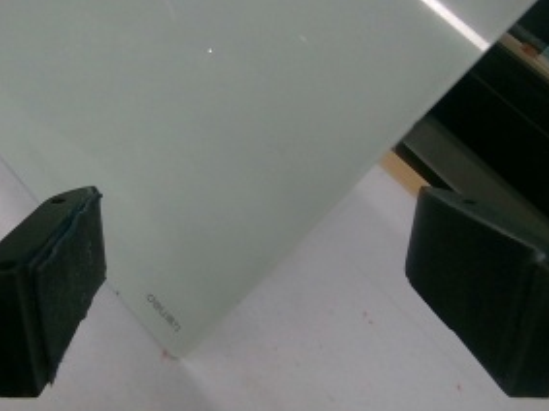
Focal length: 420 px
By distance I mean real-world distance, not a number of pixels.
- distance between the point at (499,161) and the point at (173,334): 1.512 metres.
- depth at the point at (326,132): 0.165 metres.
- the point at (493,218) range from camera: 0.086 metres.
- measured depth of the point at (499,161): 1.476 metres.
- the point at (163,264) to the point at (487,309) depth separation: 0.112 metres.
